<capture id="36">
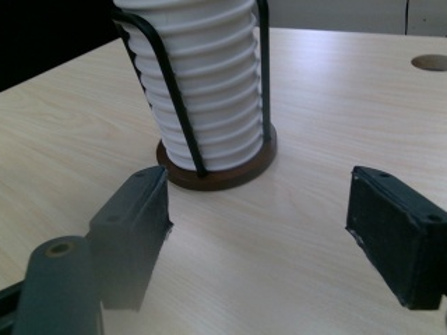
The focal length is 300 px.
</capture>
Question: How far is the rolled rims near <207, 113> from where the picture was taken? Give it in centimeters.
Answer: 20.6 centimeters

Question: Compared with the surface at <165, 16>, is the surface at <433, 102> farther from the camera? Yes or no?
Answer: Yes

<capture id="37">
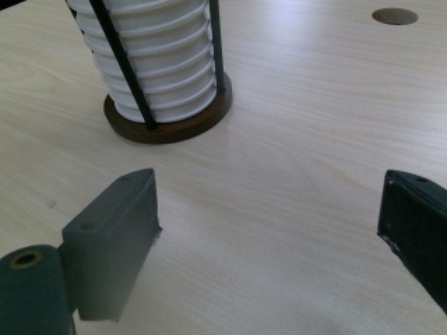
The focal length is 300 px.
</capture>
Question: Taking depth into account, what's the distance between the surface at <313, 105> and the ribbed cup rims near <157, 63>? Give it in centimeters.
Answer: 12.6 centimeters

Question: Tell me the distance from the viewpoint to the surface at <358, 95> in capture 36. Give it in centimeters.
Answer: 31.2 centimeters

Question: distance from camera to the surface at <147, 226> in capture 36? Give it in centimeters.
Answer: 8.1 centimeters

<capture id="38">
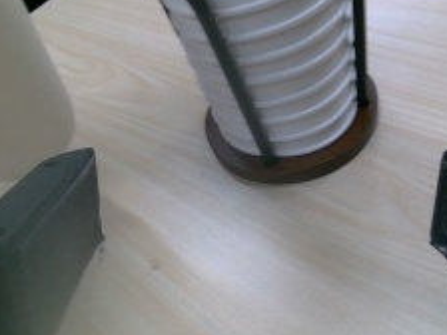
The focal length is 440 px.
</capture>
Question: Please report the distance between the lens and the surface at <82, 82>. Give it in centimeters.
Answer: 38.2 centimeters

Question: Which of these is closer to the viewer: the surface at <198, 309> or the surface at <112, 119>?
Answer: The surface at <198, 309>

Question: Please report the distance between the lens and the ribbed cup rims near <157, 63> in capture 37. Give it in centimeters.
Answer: 19.6 centimeters

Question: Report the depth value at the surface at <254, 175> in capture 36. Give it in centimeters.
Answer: 23.9 centimeters

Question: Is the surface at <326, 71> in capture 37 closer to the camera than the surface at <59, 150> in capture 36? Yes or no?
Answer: Yes

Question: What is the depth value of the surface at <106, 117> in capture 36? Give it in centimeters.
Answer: 36.0 centimeters

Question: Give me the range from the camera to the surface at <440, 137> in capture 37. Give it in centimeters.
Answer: 20.4 centimeters

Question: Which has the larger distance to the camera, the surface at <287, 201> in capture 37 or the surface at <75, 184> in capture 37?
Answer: The surface at <75, 184> in capture 37

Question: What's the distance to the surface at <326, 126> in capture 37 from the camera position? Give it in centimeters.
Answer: 22.5 centimeters

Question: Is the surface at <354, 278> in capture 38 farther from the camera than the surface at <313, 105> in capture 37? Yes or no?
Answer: No

